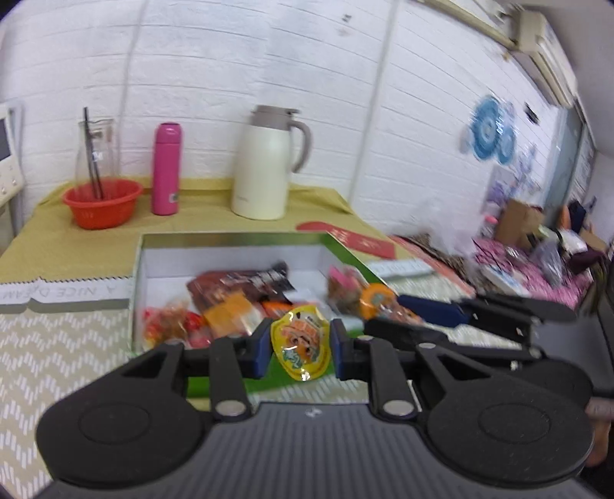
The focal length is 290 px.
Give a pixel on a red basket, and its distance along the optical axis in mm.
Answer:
[103, 205], 398 mm

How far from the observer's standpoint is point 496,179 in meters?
1.238

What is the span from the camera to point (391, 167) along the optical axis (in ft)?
2.958

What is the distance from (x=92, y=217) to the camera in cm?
40.7

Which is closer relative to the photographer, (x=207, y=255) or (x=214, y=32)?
(x=207, y=255)

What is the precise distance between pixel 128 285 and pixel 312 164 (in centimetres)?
59.1

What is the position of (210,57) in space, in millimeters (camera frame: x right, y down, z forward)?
(-246, -457, 511)

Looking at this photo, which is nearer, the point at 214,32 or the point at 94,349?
the point at 94,349

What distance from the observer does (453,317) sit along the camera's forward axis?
192mm

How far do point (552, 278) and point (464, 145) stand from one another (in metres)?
0.730

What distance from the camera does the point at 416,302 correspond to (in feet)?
0.660

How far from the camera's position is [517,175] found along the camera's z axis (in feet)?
4.420

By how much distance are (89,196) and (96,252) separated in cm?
15.9

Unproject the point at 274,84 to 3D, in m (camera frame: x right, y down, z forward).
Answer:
(-0.106, -0.423, 0.616)

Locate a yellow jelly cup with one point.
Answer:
(301, 344)

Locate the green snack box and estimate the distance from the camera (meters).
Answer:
[230, 240], 0.381 meters

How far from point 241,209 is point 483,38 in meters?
1.219

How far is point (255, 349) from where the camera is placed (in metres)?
0.105

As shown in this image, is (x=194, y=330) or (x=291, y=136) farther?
(x=291, y=136)

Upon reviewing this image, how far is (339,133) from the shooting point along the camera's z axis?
2.507ft

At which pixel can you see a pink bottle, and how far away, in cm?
[167, 169], 52.3 cm

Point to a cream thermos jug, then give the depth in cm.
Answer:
[265,165], 59.7 cm
